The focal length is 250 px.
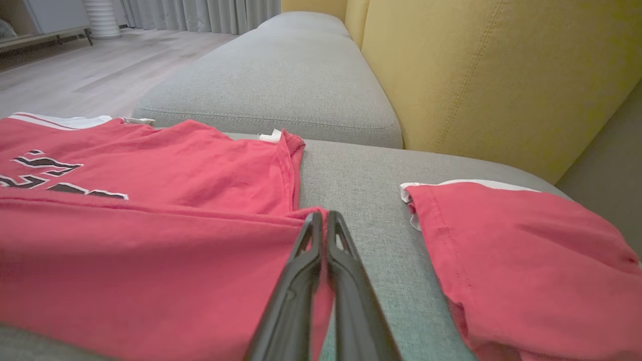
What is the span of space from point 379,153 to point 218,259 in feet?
0.799

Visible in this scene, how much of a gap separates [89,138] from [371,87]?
548 millimetres

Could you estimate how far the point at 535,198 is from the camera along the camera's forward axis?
192 millimetres

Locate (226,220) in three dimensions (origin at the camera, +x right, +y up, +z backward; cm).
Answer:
(-5.7, -1.2, -15.0)

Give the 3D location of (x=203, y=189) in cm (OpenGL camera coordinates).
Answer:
(-9.4, 0.9, -19.7)

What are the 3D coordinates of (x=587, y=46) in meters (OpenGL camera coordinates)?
(0.364, 0.211, -0.313)

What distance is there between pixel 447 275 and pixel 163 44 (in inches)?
122.82

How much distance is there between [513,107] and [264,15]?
134.04 inches

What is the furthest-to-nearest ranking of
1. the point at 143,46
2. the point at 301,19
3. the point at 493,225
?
the point at 143,46 → the point at 301,19 → the point at 493,225

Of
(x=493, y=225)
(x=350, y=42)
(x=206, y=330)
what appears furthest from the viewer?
(x=350, y=42)

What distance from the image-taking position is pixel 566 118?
15.04 inches

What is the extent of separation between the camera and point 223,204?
190 millimetres

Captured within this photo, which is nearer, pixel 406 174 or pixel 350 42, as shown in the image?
pixel 406 174

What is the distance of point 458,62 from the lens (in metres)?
0.378

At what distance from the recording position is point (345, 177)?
25.1 centimetres

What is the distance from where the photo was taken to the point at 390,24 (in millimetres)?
752

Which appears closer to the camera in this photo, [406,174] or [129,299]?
[129,299]

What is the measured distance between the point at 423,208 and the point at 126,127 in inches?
12.59

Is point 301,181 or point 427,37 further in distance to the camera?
point 427,37

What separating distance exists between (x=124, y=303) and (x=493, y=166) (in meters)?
0.422

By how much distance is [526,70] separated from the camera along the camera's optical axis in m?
0.342

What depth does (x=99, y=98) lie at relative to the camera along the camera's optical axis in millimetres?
1266

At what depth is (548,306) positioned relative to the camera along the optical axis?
12.7 centimetres
